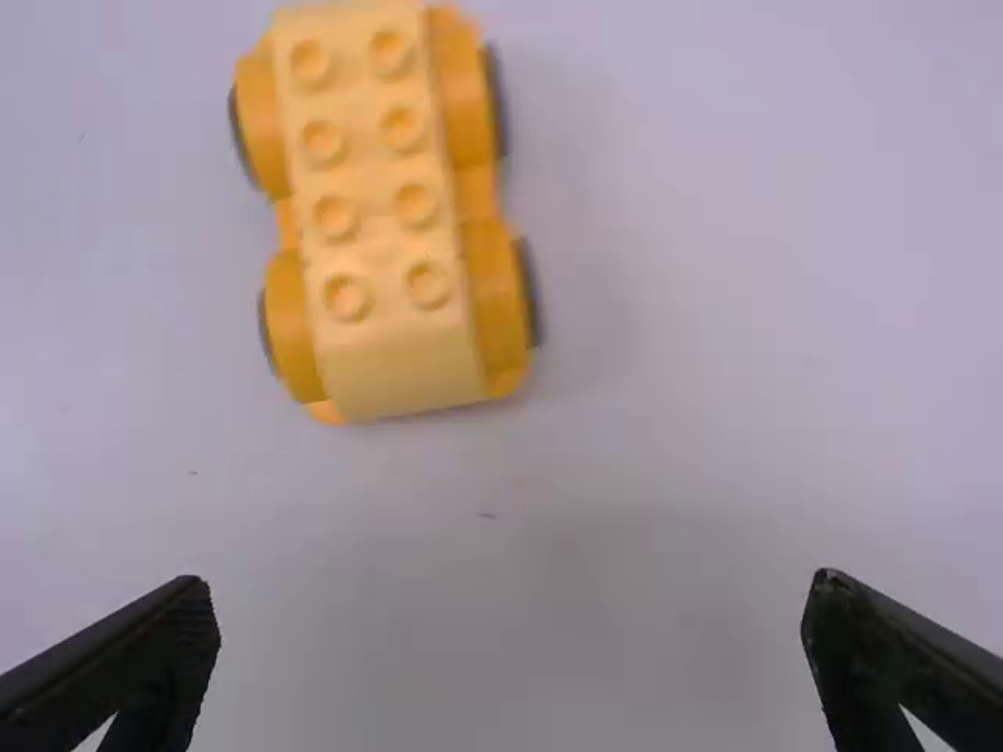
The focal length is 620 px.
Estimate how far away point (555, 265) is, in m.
0.16
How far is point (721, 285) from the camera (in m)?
0.16
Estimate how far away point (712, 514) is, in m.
0.16
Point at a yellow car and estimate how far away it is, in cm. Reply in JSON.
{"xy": [380, 212], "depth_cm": 12.5}
